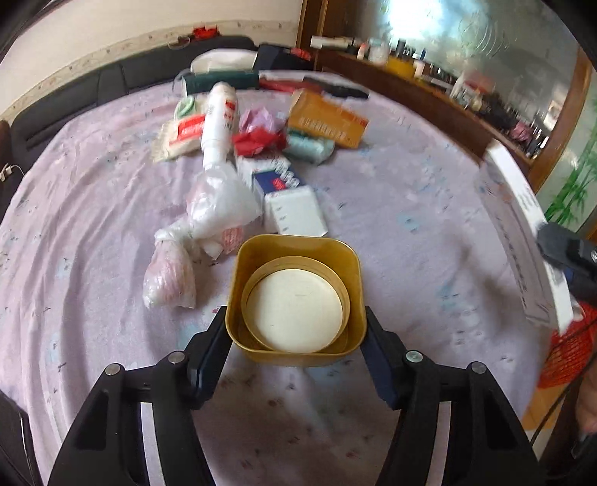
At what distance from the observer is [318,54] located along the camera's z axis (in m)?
0.964

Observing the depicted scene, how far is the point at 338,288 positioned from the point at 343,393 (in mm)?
64

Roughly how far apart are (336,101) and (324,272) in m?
0.459

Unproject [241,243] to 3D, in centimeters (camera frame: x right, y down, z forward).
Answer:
(-3.9, 0.0, 15.8)

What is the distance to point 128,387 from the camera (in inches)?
2.16

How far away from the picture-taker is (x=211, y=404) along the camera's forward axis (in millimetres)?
100

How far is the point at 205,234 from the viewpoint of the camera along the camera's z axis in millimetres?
138

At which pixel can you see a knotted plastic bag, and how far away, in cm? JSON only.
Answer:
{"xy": [216, 210], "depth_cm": 13.7}

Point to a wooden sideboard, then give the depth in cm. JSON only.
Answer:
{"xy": [430, 95], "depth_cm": 54.6}

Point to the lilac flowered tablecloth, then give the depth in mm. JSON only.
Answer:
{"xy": [411, 244], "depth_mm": 199}

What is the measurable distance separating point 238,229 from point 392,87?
0.843 metres

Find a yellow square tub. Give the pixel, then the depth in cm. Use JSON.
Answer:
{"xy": [292, 359], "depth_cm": 9.1}

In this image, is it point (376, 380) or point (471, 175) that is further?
point (471, 175)

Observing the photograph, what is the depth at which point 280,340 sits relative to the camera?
101 millimetres

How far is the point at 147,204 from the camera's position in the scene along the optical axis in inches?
7.33

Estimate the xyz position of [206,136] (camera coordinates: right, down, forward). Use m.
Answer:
(-0.088, -0.102, 0.194)

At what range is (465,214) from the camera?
252 millimetres

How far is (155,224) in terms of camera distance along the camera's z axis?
0.566 feet

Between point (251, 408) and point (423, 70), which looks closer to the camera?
point (251, 408)

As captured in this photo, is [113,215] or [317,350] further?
[113,215]

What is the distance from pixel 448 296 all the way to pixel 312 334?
139mm
